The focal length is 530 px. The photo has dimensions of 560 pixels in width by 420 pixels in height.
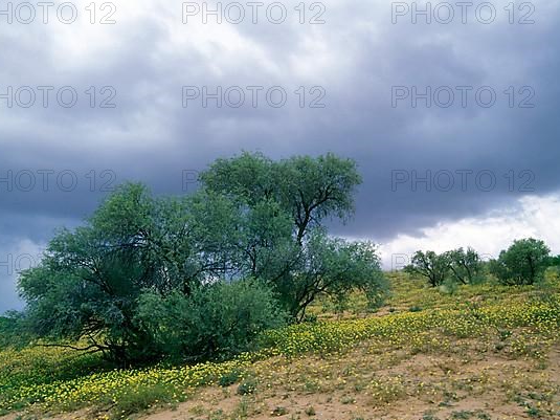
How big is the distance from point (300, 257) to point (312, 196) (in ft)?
22.7

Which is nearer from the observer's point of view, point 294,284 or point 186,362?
point 186,362

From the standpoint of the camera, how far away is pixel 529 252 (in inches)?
1378

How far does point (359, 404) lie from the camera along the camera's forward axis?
37.7 feet

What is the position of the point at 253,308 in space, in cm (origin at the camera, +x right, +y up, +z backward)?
(-98, -367, -1970)

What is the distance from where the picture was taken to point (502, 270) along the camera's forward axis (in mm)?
36582

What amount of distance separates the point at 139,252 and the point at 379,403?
1447 cm

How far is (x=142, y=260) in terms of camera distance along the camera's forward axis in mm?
23038

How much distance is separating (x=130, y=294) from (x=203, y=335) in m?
4.84

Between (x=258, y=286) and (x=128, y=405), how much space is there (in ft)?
29.7

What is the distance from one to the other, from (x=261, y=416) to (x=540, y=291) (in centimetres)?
2155

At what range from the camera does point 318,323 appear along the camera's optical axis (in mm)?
24375

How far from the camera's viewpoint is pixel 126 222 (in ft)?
71.6

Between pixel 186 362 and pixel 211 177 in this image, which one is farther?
pixel 211 177

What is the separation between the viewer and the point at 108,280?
22848mm

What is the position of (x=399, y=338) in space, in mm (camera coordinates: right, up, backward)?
(3845, -4150, -16997)

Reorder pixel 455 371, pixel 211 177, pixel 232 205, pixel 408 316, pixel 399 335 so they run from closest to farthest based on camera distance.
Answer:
pixel 455 371 → pixel 399 335 → pixel 408 316 → pixel 232 205 → pixel 211 177

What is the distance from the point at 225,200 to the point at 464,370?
1465cm

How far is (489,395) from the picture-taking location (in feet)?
36.9

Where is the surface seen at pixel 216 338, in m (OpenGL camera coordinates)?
(-2.39, -4.82, -19.79)

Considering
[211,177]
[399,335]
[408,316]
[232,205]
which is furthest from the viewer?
[211,177]

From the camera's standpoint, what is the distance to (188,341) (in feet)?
65.6

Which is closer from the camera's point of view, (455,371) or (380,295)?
(455,371)
